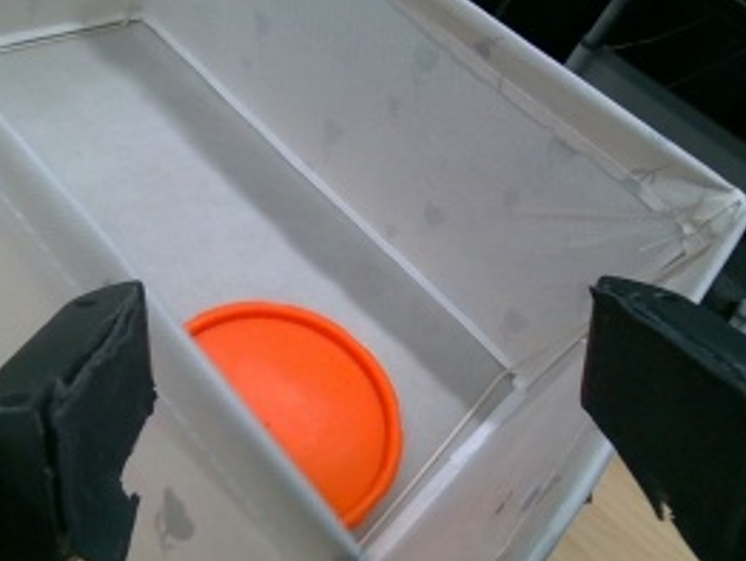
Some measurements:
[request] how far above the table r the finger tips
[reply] The tips are 24.5cm up.
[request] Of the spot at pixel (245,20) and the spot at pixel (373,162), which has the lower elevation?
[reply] The spot at pixel (373,162) is lower.
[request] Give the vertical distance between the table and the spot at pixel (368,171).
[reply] Its height is 4.4cm.
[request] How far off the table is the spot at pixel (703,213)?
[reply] It's 17.1cm up.
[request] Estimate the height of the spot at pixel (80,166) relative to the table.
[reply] It's 0.0cm up.
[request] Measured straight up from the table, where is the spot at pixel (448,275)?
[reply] Its height is 2.3cm.
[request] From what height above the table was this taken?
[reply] It's 33.0cm up.
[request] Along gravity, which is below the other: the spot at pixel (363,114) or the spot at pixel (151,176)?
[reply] It's the spot at pixel (151,176).
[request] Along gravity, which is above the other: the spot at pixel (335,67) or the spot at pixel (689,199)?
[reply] It's the spot at pixel (689,199).
